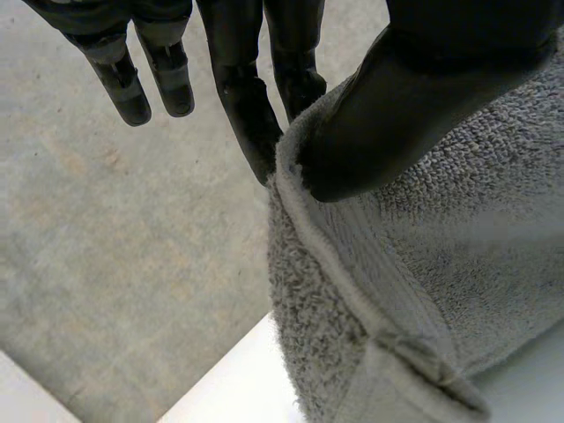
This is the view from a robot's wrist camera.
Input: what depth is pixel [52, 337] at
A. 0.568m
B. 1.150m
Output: A
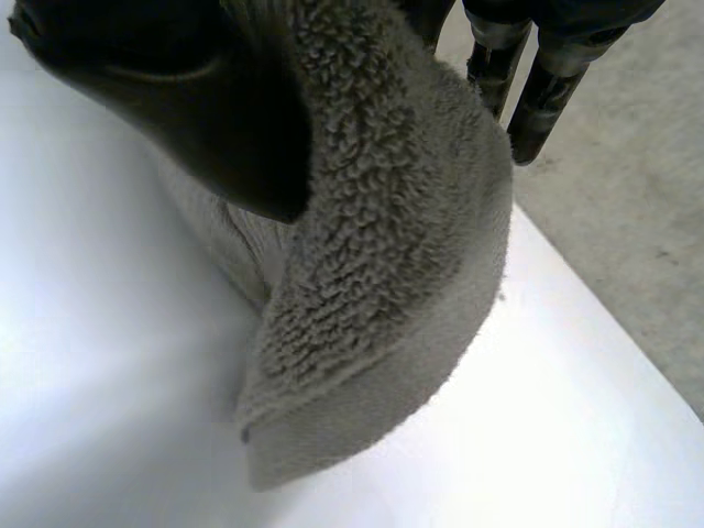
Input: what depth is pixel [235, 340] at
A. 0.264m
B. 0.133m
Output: A
